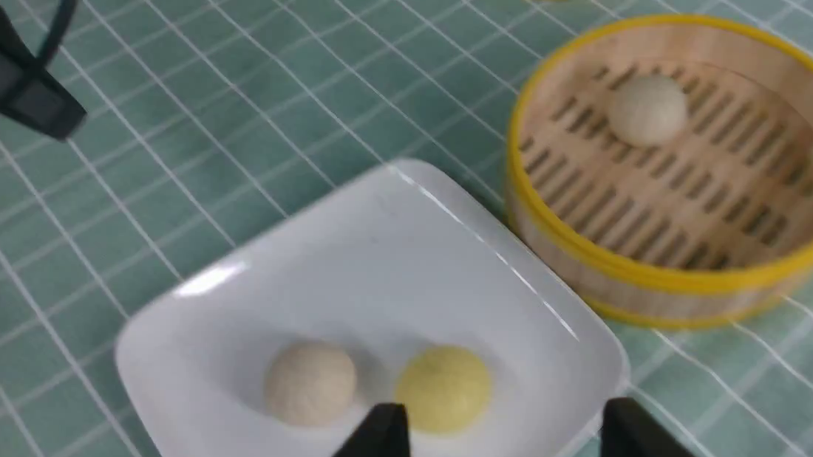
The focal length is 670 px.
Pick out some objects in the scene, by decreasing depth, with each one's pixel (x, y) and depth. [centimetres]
1. beige ball: [646, 111], 44.8 cm
2. beige ball: [307, 385], 37.1 cm
3. yellow ball: [443, 389], 36.1 cm

